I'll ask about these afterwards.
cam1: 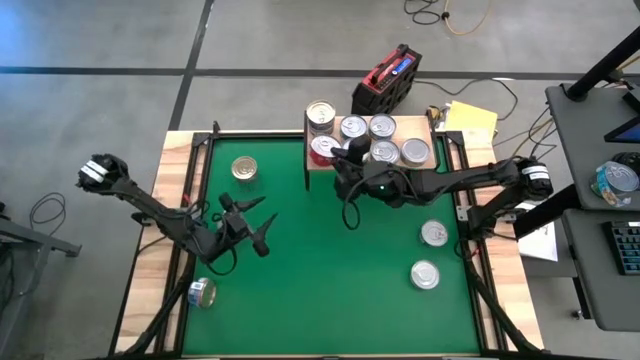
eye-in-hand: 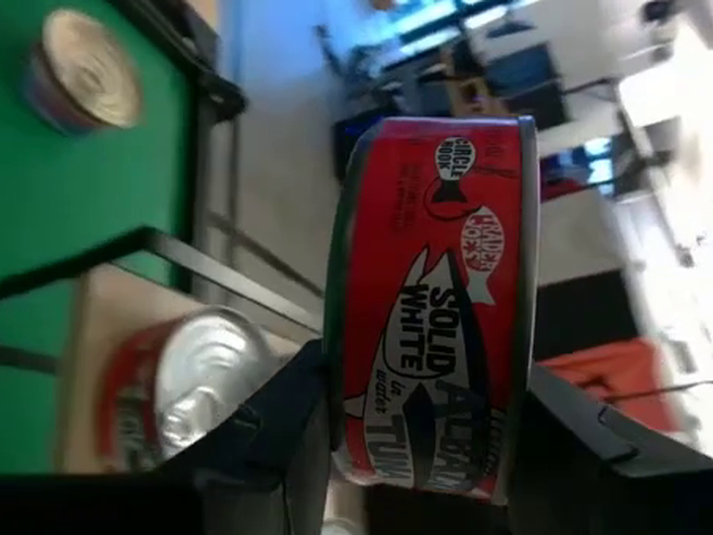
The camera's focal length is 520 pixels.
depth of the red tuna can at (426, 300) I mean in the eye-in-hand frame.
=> About 0.081 meters
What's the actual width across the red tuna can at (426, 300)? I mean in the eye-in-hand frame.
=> About 0.033 meters
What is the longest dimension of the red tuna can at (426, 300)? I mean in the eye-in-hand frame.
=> About 0.069 meters
